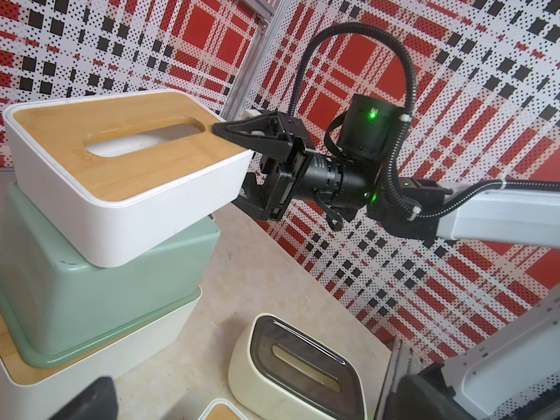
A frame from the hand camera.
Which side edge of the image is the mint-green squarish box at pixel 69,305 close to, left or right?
left
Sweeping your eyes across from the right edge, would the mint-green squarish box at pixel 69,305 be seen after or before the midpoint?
after
